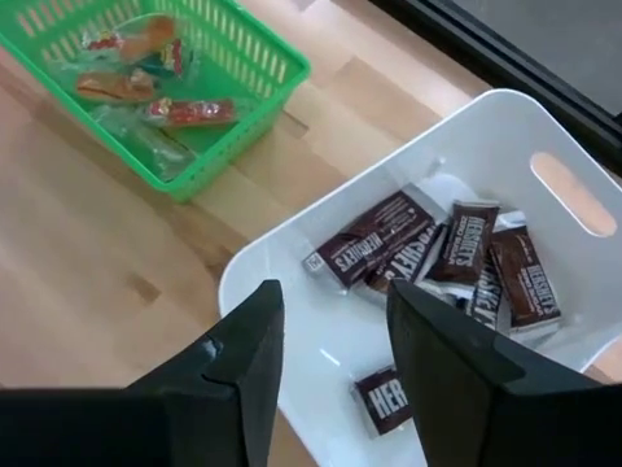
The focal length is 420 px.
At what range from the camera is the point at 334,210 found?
0.221 meters

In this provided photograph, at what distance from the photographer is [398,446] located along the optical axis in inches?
8.98

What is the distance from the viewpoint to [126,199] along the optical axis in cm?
25.7

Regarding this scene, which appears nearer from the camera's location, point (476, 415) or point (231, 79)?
point (476, 415)

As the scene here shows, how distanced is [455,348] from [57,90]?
0.747 feet

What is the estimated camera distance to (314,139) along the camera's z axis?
0.288 metres

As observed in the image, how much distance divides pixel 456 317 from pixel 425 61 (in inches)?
11.36

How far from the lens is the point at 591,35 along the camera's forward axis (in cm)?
135.5

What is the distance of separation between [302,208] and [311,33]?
14.3 centimetres

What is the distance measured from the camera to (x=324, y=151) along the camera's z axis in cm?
28.6

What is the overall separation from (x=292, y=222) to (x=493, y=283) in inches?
5.66

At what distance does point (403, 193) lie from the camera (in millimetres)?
262

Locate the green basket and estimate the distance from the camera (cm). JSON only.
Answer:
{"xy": [223, 59], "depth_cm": 28.1}

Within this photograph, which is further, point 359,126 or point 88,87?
point 359,126

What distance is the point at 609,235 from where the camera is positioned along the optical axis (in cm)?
22.4

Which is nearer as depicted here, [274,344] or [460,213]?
[274,344]

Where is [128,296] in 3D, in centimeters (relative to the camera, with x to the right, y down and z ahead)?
(-10.3, 3.6, 23.9)

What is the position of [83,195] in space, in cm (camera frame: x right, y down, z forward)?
(-13.8, -2.3, 25.4)
